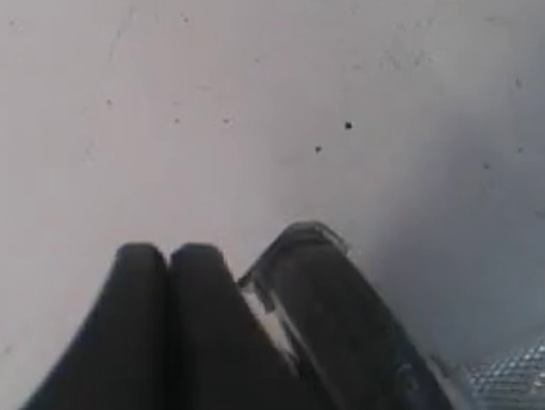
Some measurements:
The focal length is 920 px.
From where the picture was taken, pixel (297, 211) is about 23.7 cm away.
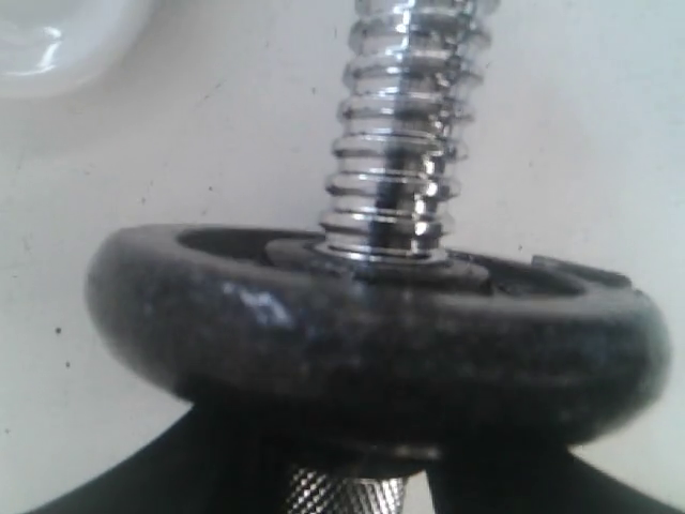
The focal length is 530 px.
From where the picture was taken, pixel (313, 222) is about 14.6 cm away.
